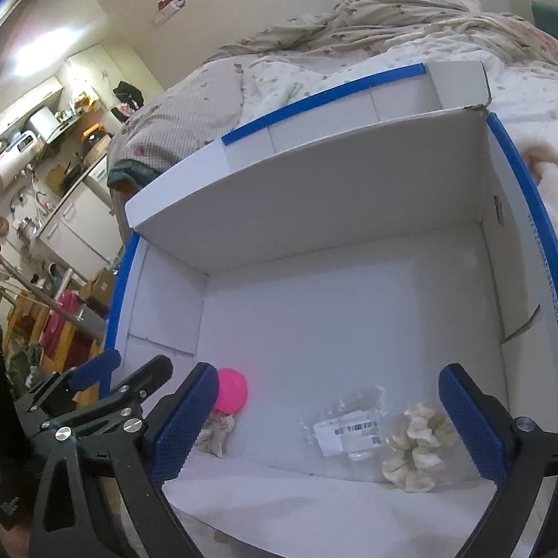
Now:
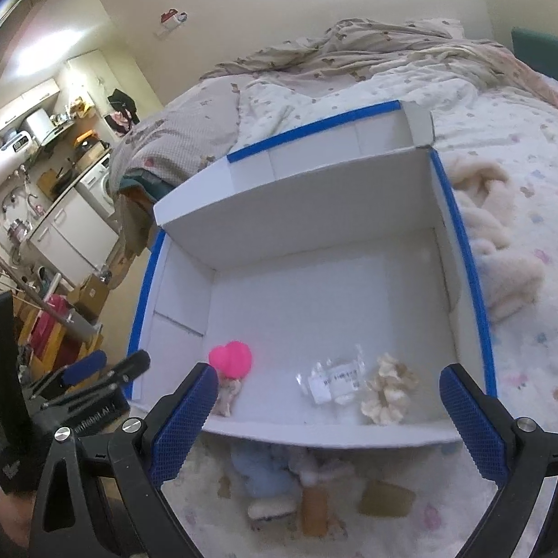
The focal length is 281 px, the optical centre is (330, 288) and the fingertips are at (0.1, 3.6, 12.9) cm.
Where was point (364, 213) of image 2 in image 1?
[390, 200]
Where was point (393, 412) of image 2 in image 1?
[422, 478]
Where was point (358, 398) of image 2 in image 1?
[378, 456]
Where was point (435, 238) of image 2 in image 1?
[483, 235]
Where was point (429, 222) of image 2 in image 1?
[477, 211]
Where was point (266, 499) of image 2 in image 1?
out of view
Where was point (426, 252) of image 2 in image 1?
[471, 254]
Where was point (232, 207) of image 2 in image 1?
[224, 192]
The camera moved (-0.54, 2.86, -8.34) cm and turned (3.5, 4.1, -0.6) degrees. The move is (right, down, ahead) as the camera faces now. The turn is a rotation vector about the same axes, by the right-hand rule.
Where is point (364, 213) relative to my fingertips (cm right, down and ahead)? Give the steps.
Same point in image 1: (390, 200)
Lens distortion: small
Without the rotation = (390, 200) rotated by (-3.5, -4.1, 0.6) degrees = (369, 220)
Disparity in y = 220 - 213 = 7 px, too small to triangulate
Depth ≈ 30.3 cm
Right of the camera ≈ 3.7 cm
Down from the camera ≈ -8.4 cm
From the fingertips = (right, down, depth) - fingertips = (3.7, -8.4, 30.3) - (0.1, 3.6, 12.9) = (3.6, -12.0, 17.4) cm
Between the fingers? no
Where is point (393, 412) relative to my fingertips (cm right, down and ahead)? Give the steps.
Same point in image 1: (422, 478)
Lens distortion: too large to triangulate
Depth ≈ 23.1 cm
Right of the camera ≈ 5.6 cm
Down from the camera ≈ 11.1 cm
From the fingertips = (right, down, depth) - fingertips = (5.6, 11.1, 23.1) - (0.1, 3.6, 12.9) = (5.5, 7.5, 10.2) cm
Between the fingers? no
